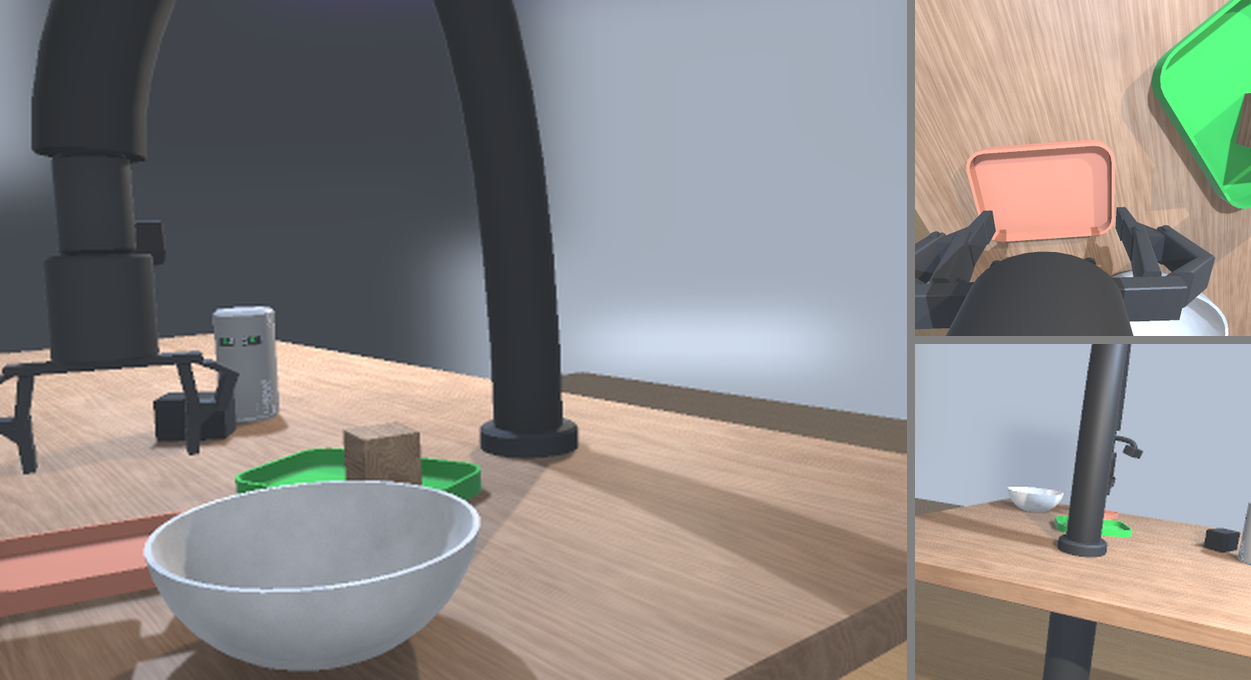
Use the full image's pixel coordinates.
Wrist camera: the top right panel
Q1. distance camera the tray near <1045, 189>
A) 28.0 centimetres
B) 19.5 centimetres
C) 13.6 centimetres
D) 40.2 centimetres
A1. B)

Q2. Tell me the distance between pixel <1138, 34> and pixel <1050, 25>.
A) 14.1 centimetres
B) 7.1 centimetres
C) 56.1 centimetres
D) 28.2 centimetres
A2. B)

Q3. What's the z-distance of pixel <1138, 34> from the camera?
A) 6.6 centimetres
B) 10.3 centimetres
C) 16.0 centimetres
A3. C)

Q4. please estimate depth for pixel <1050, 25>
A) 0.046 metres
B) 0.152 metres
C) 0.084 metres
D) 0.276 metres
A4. B)

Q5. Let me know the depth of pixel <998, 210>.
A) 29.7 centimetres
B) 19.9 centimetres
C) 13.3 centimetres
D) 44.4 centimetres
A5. B)

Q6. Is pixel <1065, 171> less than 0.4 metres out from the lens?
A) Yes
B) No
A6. A)

